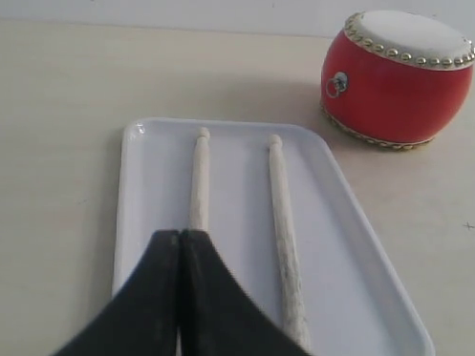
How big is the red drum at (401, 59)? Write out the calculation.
Physical size ≈ 14.2 cm
Edges: (371, 143), (418, 15)
Apparent size = √((418 − 371)² + (143 − 15)²) = 136 px
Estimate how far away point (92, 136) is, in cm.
44.5
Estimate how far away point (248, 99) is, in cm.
53.1
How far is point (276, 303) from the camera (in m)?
0.315
